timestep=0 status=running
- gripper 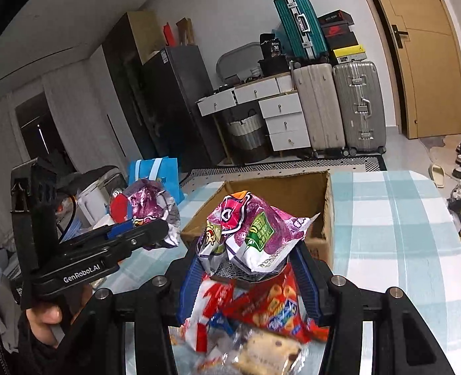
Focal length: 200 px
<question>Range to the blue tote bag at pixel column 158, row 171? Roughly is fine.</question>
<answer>70 centimeters</answer>
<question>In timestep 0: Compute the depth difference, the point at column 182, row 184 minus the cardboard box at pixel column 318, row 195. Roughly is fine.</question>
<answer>202 centimeters</answer>
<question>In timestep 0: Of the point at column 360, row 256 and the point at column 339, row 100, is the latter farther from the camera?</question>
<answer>yes</answer>
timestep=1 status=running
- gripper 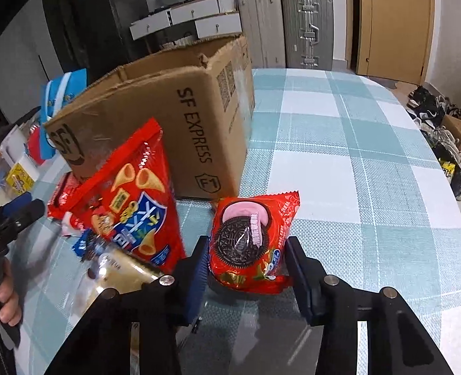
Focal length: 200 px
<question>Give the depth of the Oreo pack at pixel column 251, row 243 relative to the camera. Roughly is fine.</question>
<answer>11 centimeters</answer>
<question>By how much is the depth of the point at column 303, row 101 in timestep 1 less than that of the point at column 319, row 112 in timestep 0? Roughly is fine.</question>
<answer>126 centimeters</answer>
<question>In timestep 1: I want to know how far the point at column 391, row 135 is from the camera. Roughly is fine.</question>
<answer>20 centimeters</answer>
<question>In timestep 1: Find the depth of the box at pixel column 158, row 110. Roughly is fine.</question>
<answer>12 centimeters</answer>
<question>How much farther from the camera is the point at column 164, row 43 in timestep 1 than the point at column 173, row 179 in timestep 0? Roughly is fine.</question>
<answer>80 centimeters</answer>
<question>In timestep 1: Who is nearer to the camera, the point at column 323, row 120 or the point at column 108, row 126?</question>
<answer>the point at column 108, row 126</answer>
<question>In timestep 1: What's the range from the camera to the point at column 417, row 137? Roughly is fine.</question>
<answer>19 centimeters</answer>
